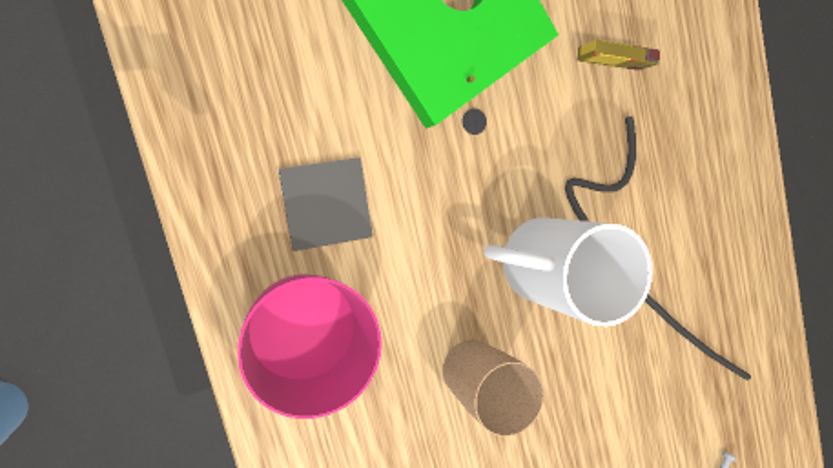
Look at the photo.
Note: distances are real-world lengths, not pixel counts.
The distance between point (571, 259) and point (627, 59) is 16.4 cm.
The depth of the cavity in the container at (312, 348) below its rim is 5.3 cm.
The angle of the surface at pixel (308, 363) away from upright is 90°.
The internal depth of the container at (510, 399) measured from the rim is 6.6 cm.
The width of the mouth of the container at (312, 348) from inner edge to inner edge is 8.8 cm.
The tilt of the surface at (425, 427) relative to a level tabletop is 0°.
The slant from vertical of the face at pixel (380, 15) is 89°.
